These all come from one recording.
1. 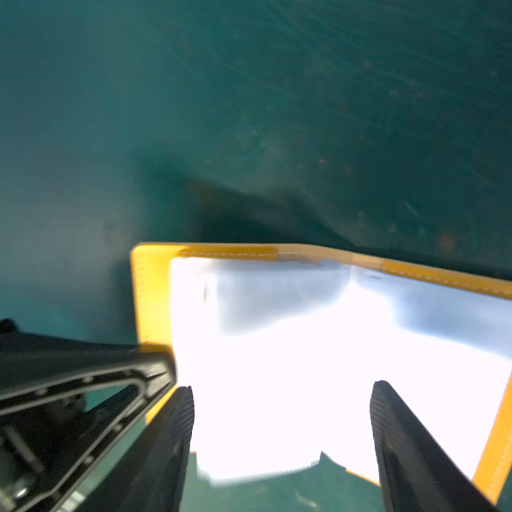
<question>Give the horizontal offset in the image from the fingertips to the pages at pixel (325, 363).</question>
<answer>It comes to 25mm right.</answer>
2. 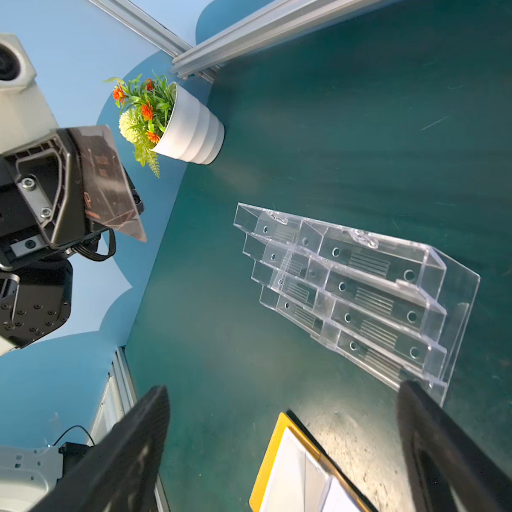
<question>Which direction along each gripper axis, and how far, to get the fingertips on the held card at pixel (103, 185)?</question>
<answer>Move the gripper 92mm left, 38mm up and 94mm forward.</answer>
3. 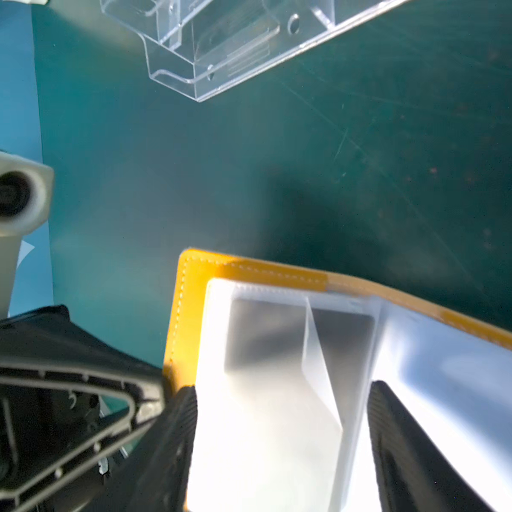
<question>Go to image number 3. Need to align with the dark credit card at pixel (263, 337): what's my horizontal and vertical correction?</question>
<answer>Shift it 2mm left and 9mm up.</answer>
